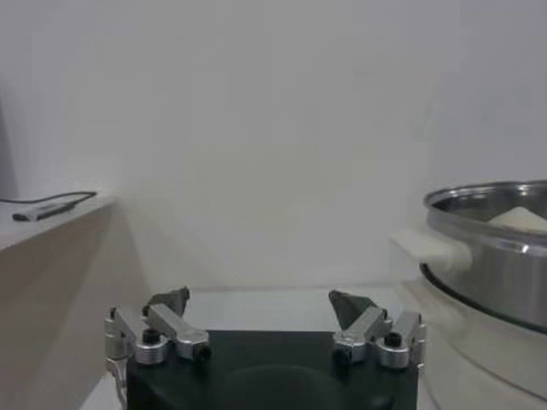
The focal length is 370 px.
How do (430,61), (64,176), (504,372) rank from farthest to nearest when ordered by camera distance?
(64,176), (430,61), (504,372)

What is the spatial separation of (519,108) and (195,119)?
0.569 metres

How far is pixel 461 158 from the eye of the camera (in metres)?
0.673

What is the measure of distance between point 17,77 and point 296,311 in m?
0.687

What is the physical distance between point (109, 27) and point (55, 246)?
444mm

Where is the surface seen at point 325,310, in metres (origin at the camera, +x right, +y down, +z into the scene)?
(0.087, 0.176, 0.621)

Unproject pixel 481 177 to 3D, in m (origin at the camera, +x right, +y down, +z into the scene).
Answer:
(0.370, -0.048, 0.677)

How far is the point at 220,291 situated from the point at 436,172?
1.506ft

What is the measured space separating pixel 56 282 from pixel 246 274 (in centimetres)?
40.2

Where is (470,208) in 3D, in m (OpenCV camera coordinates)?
(0.236, 0.005, 0.456)

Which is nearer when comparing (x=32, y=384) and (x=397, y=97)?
(x=397, y=97)

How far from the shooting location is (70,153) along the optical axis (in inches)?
27.25

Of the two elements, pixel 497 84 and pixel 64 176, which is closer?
pixel 497 84

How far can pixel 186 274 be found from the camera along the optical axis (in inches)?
28.48

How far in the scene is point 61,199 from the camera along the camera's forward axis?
1.993 ft

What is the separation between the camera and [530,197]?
45.4 cm

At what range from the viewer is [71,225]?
0.712 m

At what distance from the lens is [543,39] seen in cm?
63.9

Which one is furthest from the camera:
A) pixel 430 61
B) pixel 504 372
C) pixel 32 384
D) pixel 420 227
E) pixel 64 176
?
pixel 32 384

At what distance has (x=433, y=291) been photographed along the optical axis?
37.3cm

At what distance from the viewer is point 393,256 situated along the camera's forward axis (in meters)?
0.703

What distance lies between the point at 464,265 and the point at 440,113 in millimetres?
419

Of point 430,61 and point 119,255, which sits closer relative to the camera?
point 430,61
